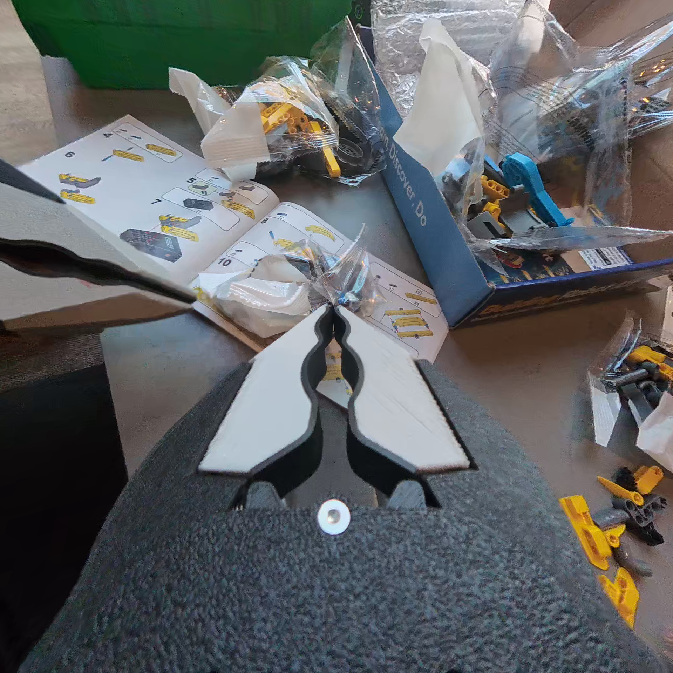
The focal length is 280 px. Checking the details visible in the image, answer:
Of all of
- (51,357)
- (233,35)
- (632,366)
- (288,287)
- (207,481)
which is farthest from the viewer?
(51,357)

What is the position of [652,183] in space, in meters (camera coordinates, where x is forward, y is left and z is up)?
(0.264, -0.295, 0.143)

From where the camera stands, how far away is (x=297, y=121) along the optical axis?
0.766 ft

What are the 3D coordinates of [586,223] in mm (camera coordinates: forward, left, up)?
(226, -200, 90)

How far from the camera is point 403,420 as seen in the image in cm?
7.6

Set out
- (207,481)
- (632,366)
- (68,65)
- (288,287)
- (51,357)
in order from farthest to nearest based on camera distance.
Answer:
1. (51,357)
2. (68,65)
3. (632,366)
4. (288,287)
5. (207,481)

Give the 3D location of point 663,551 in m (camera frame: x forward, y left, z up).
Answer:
(0.176, -0.203, -0.134)

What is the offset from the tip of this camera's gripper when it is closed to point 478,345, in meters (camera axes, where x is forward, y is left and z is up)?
(0.070, -0.113, -0.021)

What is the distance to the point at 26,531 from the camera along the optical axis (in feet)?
0.712

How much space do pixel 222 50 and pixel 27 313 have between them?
1.089 feet

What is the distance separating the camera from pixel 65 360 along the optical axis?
81.1 cm

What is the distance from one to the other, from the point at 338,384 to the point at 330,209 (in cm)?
16.6

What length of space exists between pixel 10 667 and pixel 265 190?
0.380 metres

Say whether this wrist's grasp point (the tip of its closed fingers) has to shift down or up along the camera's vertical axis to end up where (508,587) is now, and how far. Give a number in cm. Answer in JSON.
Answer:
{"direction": "down", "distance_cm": 5.3}

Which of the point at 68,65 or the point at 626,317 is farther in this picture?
the point at 68,65

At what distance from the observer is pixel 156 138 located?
0.887 ft

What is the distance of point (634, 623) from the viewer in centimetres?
15.8

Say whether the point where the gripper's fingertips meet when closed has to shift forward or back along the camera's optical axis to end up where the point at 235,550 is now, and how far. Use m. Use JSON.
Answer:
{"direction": "back", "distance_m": 0.106}

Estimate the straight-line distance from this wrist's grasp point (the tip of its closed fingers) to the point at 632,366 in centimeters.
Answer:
24.5

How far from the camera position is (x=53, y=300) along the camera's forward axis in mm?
112

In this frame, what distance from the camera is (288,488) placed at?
2.81 inches

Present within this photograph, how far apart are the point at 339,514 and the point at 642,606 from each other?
0.239 metres

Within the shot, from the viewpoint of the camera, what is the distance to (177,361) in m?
0.188

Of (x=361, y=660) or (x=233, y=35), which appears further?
(x=233, y=35)

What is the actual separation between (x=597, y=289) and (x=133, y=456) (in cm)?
33.6

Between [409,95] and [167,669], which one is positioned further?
[409,95]

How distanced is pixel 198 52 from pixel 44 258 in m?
0.295
